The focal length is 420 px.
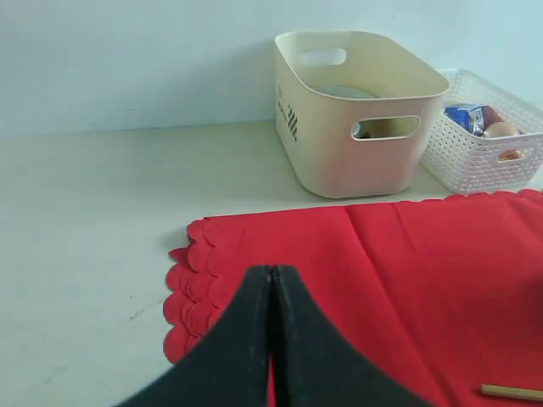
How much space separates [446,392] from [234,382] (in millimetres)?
325

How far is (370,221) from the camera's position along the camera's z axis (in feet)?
1.568

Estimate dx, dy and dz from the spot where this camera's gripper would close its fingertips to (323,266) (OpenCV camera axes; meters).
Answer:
(0.052, 0.051, 0.300)

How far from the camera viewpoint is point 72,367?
0.333 meters

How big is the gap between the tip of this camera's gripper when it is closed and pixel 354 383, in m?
0.056

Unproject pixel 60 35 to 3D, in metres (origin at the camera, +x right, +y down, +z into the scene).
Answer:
(-0.269, -0.192, 0.542)

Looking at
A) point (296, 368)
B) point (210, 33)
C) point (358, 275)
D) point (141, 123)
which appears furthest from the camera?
point (141, 123)

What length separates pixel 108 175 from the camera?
0.548 meters

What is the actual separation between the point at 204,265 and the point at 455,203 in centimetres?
31.5

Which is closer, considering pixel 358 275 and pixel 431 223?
pixel 358 275

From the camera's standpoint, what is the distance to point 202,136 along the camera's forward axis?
2.105 feet

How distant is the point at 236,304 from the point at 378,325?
1.016 feet

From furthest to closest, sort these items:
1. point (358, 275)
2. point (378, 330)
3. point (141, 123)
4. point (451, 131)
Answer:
point (141, 123) → point (451, 131) → point (358, 275) → point (378, 330)

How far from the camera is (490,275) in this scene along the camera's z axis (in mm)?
426

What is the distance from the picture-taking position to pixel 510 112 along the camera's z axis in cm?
60.1

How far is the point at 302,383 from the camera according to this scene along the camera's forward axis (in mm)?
64

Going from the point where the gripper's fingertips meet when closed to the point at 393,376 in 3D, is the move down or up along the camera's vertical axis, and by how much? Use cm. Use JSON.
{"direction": "down", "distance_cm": 11.9}

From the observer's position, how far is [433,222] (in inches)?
19.15

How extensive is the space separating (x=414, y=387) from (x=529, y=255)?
22.3 cm

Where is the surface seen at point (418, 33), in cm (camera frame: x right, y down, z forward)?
(23.3, -23.7, 66.1)

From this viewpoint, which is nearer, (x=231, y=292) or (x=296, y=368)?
(x=296, y=368)

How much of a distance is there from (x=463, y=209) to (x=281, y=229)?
227 mm

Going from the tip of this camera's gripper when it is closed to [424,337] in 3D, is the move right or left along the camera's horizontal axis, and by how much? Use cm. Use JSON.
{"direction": "right", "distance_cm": 13.2}

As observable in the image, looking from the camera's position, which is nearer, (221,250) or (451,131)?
(221,250)

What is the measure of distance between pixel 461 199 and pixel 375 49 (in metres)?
0.259

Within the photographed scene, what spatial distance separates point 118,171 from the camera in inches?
21.98

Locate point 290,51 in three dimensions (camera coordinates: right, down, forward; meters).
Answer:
(0.031, -0.199, 0.625)
